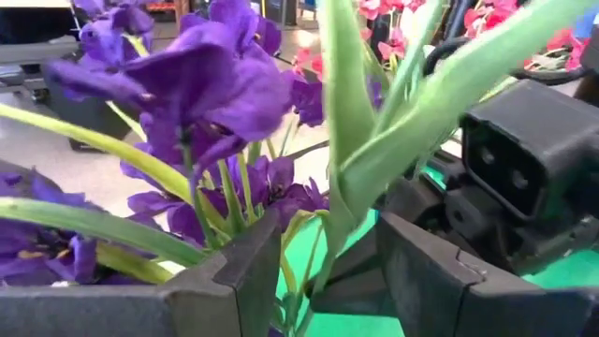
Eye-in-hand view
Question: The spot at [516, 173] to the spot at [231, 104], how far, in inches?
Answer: It comes to 4.8 inches.

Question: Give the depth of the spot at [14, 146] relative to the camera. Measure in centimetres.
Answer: Somewhere near 201.7 centimetres.

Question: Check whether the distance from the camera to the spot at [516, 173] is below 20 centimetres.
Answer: yep

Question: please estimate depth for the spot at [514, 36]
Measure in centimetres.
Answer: The camera is 8.3 centimetres from the spot at [514, 36].

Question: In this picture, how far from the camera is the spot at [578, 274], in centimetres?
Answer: Estimated at 46.6 centimetres.

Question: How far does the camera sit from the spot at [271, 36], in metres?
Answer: Maybe 0.109 metres.

